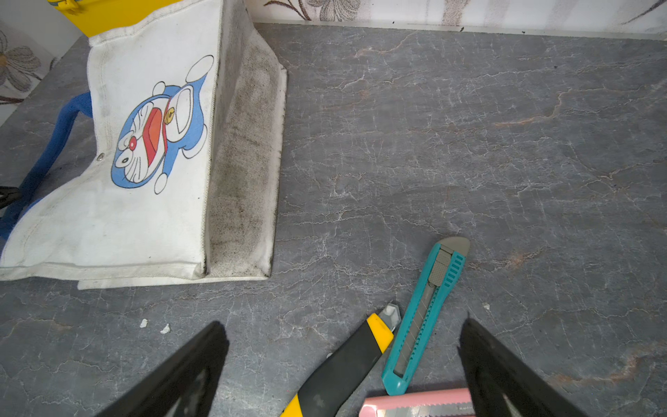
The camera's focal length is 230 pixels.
If the arm was aimed at the teal cutter at (x=441, y=272) but stopped at the black-and-yellow cutter at (x=318, y=400), on which side of its target did it miss, right or left? -> left
If the black-and-yellow cutter at (x=318, y=400) started tipping sideways toward the teal cutter at (x=441, y=272), which side of the black-and-yellow cutter at (x=318, y=400), left or right as the camera sees it, would need a brace? -> right
